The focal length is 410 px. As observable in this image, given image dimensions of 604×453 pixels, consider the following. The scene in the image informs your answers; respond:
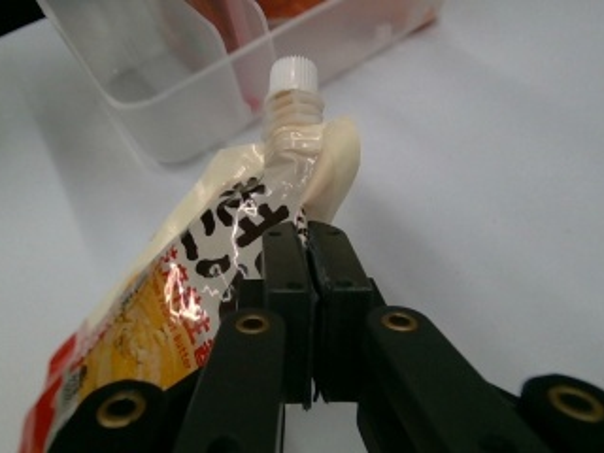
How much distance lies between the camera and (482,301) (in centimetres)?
16.5

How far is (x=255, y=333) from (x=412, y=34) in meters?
0.260

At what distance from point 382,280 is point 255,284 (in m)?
0.095

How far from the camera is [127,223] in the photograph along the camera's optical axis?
21.0 centimetres

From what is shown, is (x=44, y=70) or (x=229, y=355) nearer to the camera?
(x=229, y=355)

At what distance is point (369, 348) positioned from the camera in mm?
70

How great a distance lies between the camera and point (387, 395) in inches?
2.47

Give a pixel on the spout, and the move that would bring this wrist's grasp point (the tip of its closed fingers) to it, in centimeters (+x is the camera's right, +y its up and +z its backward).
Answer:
(293, 80), offset (-0.2, 6.0, -3.8)

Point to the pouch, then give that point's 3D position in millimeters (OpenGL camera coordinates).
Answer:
[178,284], at (-39, -18, -125)

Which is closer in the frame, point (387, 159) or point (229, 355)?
point (229, 355)

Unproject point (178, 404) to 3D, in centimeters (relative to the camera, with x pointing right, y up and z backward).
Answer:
(-1.8, -2.6, -5.9)

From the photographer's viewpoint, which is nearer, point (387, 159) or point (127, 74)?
point (387, 159)

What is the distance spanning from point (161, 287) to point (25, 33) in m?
0.363

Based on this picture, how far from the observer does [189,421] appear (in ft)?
0.160

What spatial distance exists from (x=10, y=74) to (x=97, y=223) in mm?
205

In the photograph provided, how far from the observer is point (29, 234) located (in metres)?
0.214

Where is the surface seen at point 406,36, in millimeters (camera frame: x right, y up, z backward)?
(67, 122, -270)

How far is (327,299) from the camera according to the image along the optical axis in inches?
3.05

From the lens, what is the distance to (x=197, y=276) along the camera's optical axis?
0.124 meters
